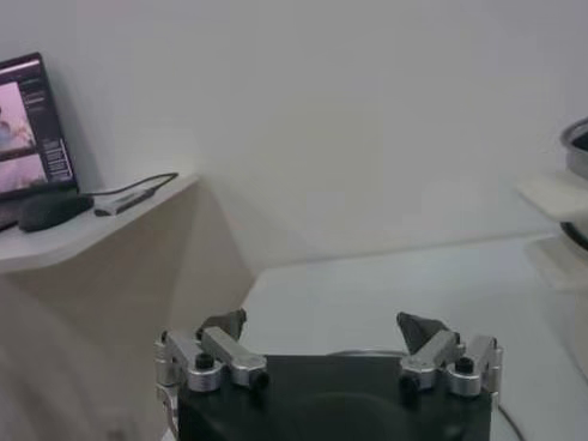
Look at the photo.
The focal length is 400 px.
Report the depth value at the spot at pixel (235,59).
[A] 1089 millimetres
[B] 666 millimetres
B
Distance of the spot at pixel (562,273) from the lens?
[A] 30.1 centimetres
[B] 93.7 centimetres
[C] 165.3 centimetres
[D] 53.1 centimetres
A
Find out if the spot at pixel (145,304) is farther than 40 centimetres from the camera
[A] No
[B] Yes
B
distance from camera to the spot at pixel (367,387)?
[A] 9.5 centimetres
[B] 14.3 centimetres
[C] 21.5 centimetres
B
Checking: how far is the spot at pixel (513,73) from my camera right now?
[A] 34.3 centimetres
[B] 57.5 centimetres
B
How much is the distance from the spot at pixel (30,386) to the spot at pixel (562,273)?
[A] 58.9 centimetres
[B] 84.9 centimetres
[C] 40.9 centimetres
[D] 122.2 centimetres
D
